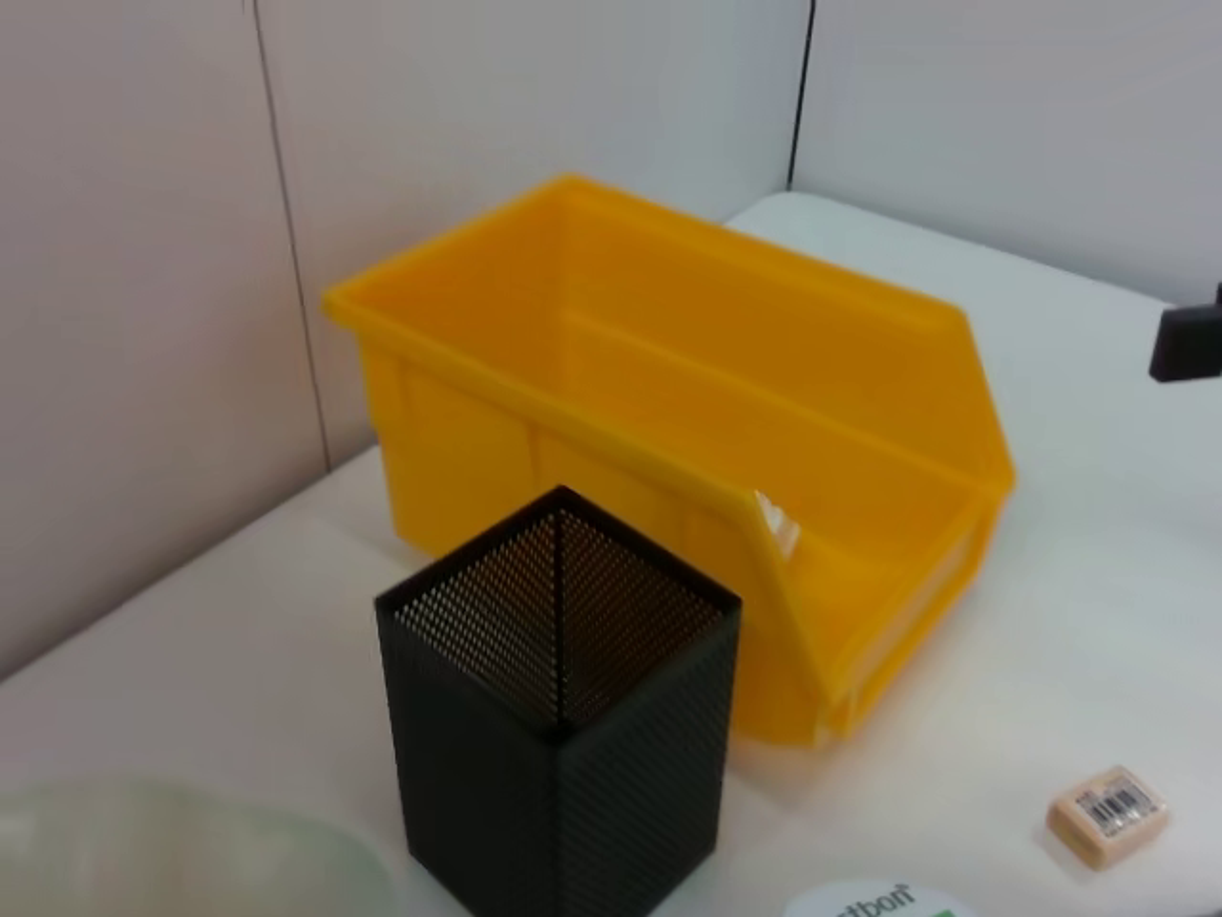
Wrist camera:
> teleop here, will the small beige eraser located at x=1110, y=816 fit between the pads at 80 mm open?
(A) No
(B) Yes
B
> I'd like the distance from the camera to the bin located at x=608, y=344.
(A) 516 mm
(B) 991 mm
A
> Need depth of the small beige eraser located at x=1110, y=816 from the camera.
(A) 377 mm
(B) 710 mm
A
